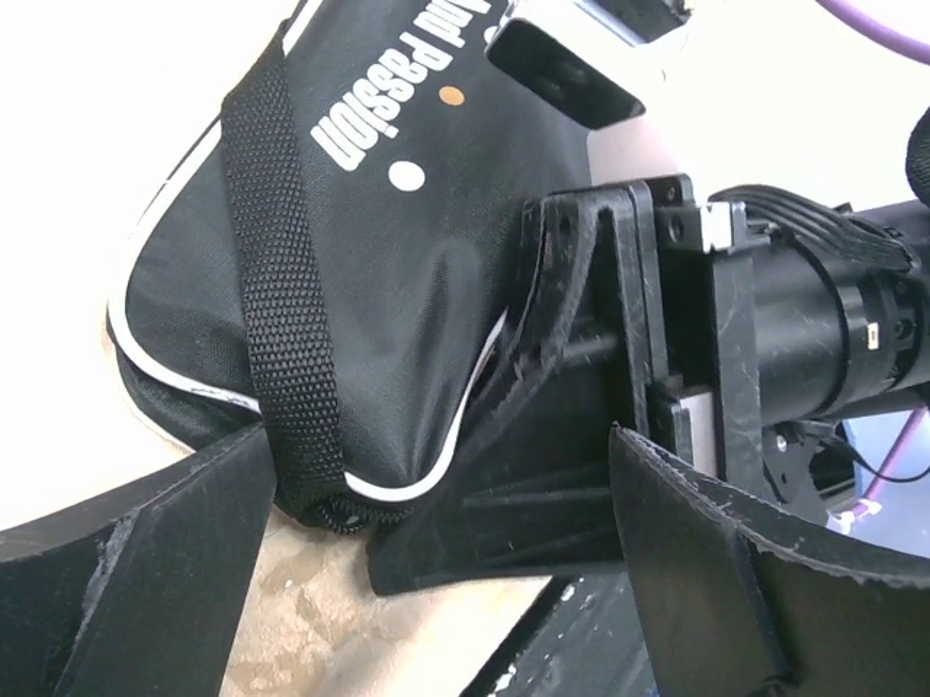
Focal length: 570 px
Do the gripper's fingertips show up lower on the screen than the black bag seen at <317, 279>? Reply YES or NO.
YES
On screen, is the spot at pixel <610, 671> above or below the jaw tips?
below
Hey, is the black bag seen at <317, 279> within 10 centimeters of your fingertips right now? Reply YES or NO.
YES
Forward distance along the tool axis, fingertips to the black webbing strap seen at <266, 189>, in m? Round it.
0.05
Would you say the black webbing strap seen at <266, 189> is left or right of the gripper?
left
